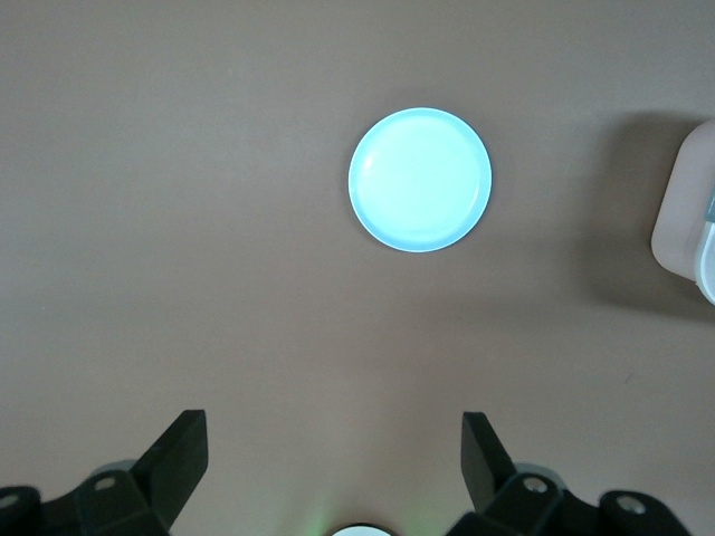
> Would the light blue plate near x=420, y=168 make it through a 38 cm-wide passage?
yes
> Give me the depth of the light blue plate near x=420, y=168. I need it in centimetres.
57.4
